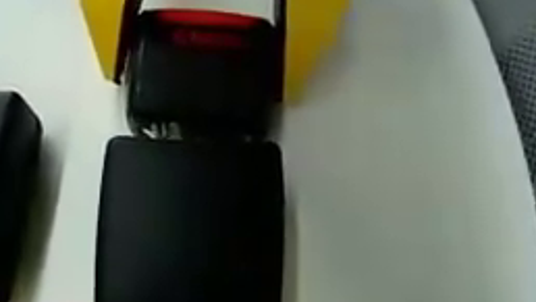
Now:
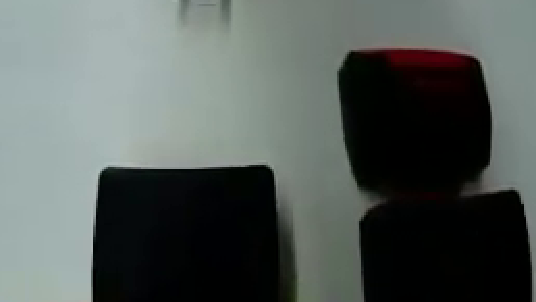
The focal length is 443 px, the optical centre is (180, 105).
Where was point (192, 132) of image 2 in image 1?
[6, 77]
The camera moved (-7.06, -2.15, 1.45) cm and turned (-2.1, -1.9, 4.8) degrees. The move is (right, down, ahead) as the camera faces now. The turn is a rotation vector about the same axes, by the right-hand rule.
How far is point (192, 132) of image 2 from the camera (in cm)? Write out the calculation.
Match in image 1: (6, 77)
Lens distortion: too large to triangulate
Depth by eye ≈ 15.9 cm
